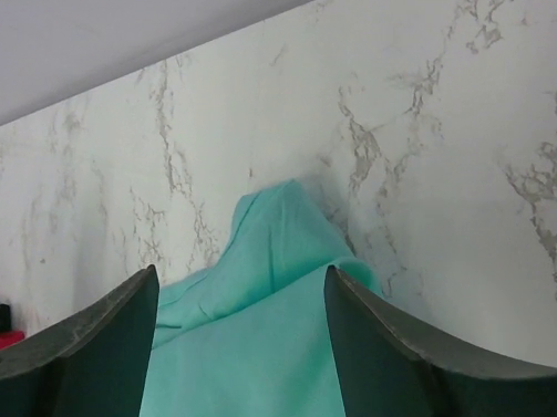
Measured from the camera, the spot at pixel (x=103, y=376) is 9.0 centimeters away.
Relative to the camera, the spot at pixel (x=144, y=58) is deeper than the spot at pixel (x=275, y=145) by 10.1 centimeters.
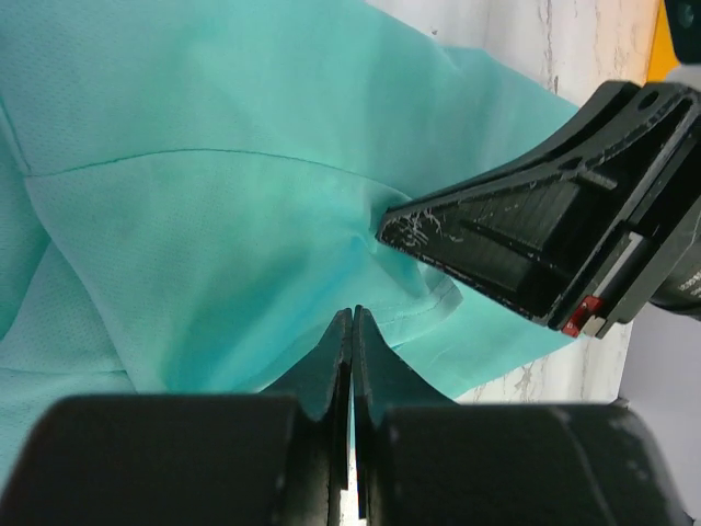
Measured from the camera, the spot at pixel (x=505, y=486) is 3.0 centimeters away.
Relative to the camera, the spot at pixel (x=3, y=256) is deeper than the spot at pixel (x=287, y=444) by 9.1 centimeters.
